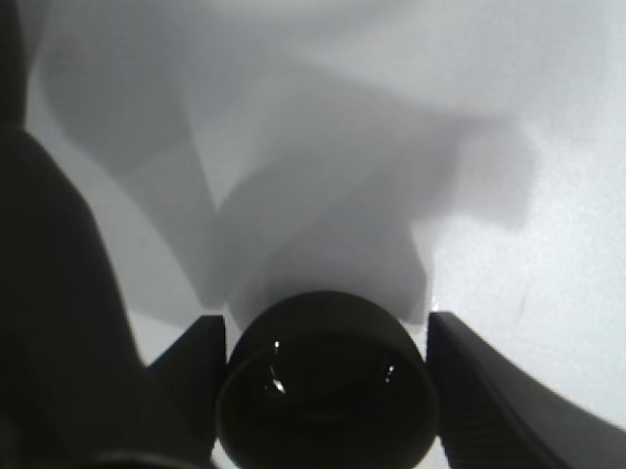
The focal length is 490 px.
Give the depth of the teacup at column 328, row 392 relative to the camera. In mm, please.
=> Around 149 mm
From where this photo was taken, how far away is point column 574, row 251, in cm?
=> Around 14.1 cm
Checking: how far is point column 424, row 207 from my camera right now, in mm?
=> Around 137 mm
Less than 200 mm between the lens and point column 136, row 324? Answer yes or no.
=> Yes
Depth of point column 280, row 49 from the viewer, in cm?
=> Around 12.1 cm
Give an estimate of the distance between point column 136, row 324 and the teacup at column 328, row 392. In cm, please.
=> Around 6.2 cm
